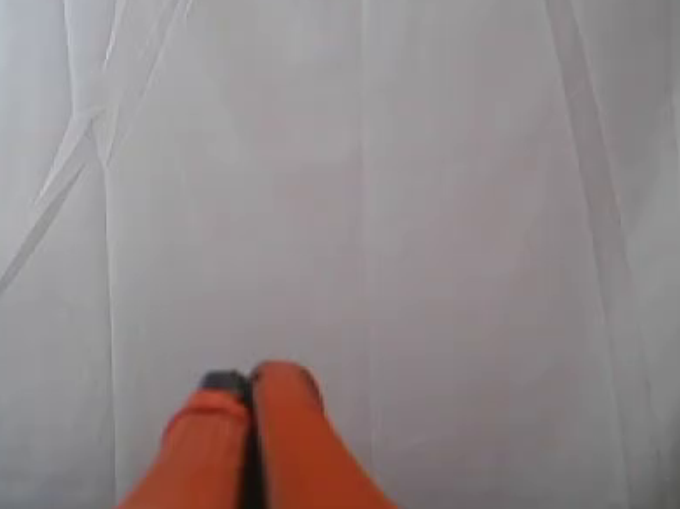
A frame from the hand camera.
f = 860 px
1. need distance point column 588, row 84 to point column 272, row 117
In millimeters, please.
The distance separating point column 588, row 84 and point column 272, row 117 is roughly 280 millimeters.
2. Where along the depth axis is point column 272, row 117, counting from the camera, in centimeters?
Relative to the camera, point column 272, row 117 sits at a depth of 78.4 centimeters.
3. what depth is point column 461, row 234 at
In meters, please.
Point column 461, row 234 appears at a camera distance of 0.795 meters.
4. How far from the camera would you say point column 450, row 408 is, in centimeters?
Point column 450, row 408 appears at a camera distance of 81.4 centimeters.
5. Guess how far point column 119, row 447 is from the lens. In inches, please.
Point column 119, row 447 is at a depth of 32.8 inches.
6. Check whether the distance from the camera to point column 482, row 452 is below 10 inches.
No.
